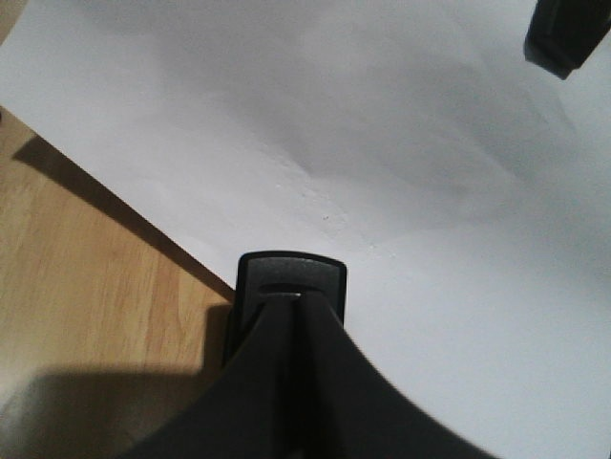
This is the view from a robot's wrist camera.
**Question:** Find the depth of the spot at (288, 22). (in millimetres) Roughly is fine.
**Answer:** 282 mm

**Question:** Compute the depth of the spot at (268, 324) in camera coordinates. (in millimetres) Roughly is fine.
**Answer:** 98 mm

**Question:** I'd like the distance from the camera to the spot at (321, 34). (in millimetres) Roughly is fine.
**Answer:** 281 mm

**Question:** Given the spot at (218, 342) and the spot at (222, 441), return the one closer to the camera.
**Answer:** the spot at (222, 441)

